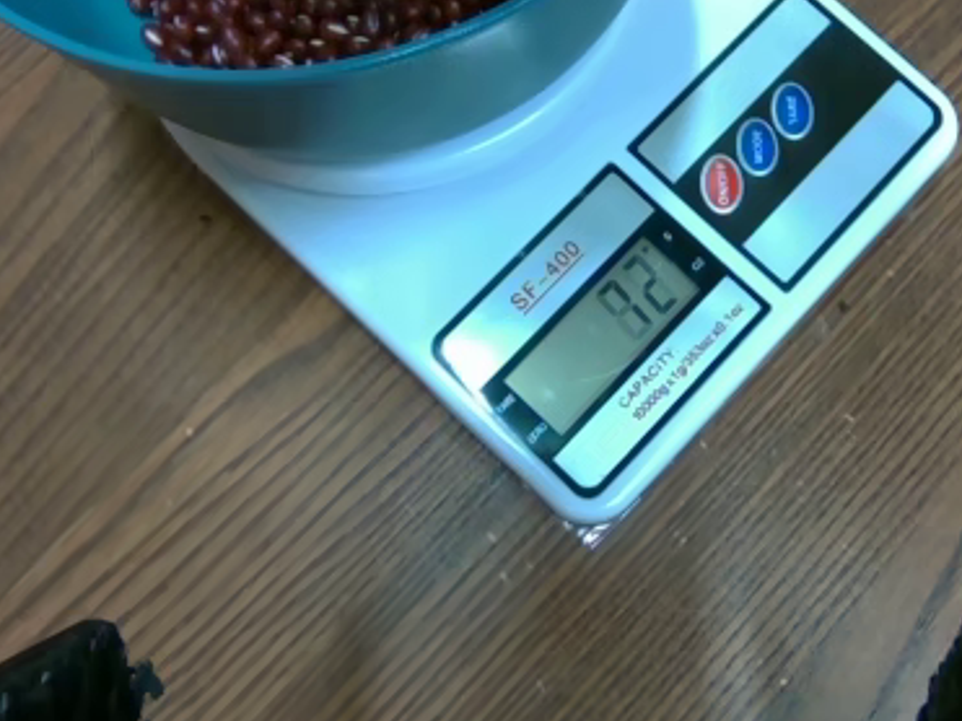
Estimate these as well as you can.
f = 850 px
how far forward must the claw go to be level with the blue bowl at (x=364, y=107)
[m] About 0.091 m along the axis.
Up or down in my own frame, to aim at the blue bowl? Up, as the camera sees it.
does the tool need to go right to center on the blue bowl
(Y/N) N.
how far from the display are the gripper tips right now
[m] It measures 0.130 m.
